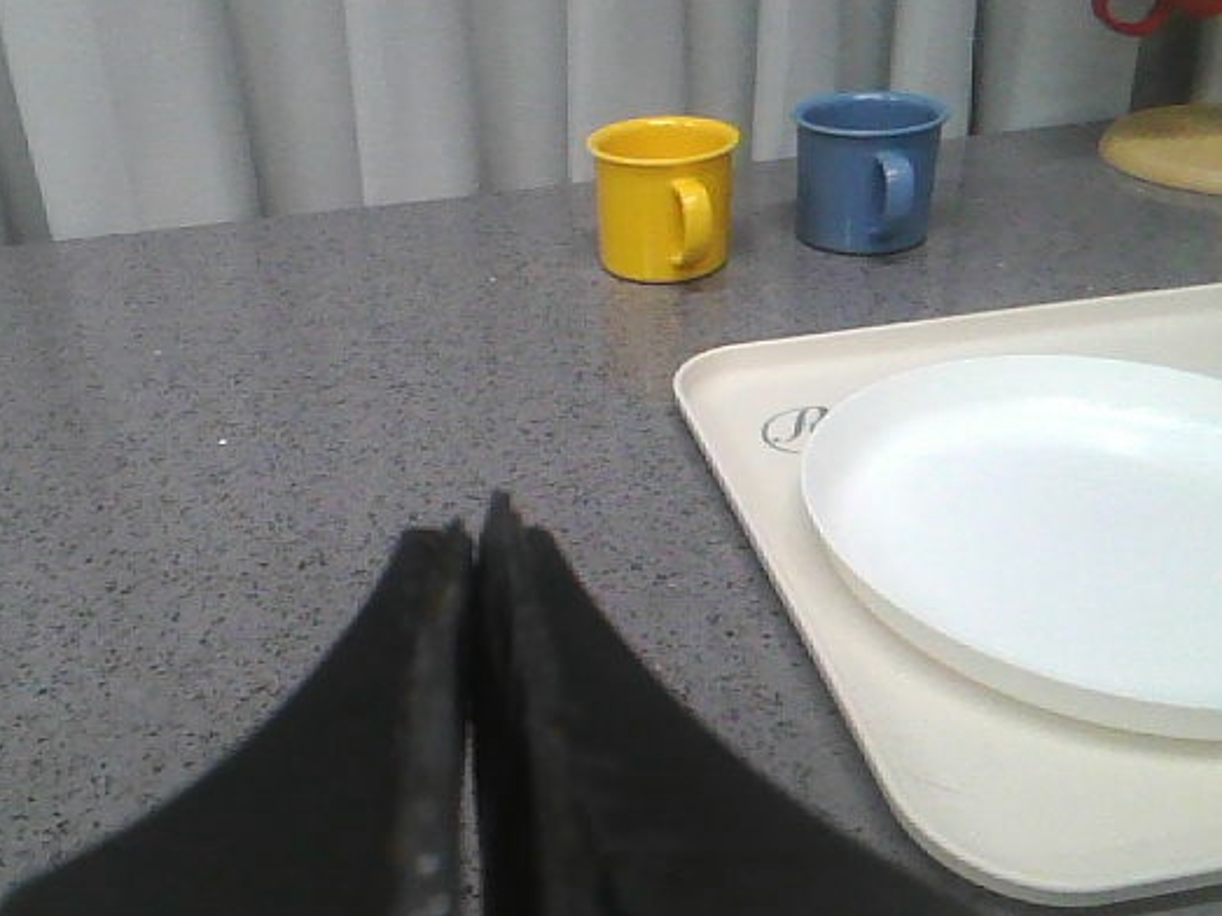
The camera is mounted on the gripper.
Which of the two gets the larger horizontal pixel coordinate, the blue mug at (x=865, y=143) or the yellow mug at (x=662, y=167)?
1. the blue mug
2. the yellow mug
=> 1
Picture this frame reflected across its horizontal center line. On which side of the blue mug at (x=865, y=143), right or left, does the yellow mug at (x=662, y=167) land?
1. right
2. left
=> 2
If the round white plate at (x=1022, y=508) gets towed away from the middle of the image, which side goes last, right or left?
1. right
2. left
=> 2
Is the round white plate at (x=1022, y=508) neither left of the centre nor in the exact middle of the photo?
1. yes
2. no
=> 1
